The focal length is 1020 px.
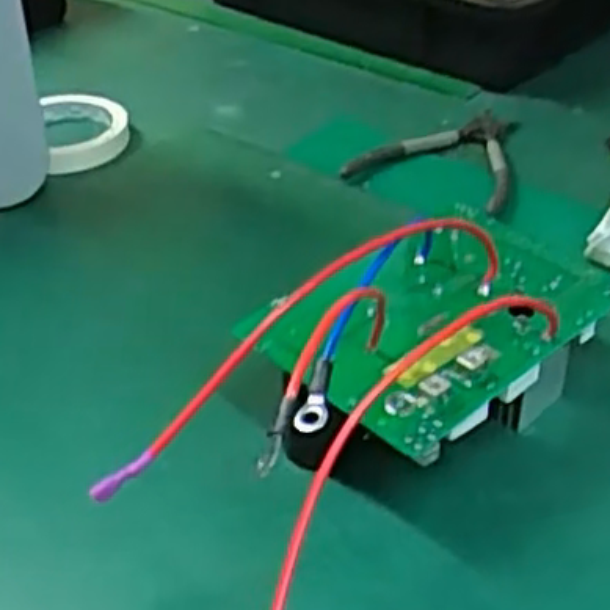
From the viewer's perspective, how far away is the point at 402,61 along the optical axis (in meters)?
0.833

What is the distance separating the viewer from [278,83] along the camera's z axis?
80.6 centimetres

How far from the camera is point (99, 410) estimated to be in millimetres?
495

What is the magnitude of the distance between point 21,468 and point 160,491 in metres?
0.067

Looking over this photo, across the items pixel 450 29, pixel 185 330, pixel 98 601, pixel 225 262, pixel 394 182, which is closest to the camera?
pixel 98 601

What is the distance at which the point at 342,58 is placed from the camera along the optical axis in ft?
2.769

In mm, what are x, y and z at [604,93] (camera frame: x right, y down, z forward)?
(227, -161, 783)

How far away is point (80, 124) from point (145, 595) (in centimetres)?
43.2

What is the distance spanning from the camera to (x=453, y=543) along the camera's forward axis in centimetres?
43.1

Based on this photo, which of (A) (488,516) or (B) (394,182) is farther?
(B) (394,182)

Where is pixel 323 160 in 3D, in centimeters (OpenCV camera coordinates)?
(1.3, -9.7, 68.6)

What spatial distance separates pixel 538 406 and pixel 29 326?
0.269 meters

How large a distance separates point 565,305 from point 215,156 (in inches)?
12.52

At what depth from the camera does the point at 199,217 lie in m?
0.648

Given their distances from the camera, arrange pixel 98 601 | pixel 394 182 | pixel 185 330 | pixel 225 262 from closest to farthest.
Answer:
pixel 98 601, pixel 185 330, pixel 225 262, pixel 394 182

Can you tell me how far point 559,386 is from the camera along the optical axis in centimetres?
50.2

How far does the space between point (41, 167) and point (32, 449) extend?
9.96 inches

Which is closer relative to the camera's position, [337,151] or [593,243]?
[593,243]

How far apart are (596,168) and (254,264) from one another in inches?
10.00

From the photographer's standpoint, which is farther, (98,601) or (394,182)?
(394,182)

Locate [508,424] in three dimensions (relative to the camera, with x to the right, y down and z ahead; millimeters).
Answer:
(95, 56, 487)

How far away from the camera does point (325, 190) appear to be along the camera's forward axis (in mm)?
661

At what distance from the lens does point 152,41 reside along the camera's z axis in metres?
0.876
